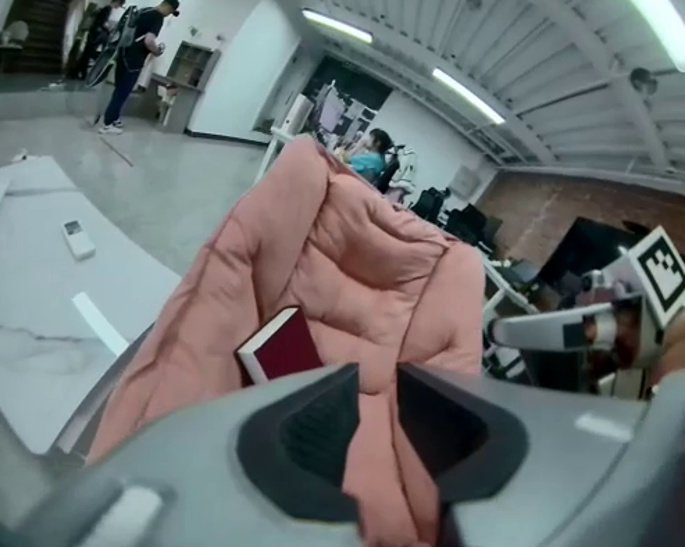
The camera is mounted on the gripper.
Report the depth value at the spot at pixel x=381, y=190. [centimetres] Reply in plain English.
About 174 cm.
The spot at pixel x=521, y=217 is how far from the spot at pixel x=249, y=343? [centimetres] Reply in plain English.
366 cm or so.
Given the spot at pixel x=537, y=102 and the spot at pixel x=399, y=218, return the one closer to the camera. Reply in plain English.
The spot at pixel x=399, y=218, I think.
I want to know how far the spot at pixel x=521, y=217 is from the camera. [centimetres] Reply in plain English.
Its depth is about 242 cm.
Judging from the image, how far is the spot at pixel x=248, y=328 from the spot at pixel x=361, y=147? [centimetres] Reply in plain English.
About 190 cm.
Work out whether the spot at pixel x=361, y=147 or the spot at pixel x=249, y=343 is the more distant one. Reply in plain English.
That would be the spot at pixel x=361, y=147.
Estimate depth: the spot at pixel x=248, y=328. [centimetres] Reply in plain English.
Close to 34 cm.
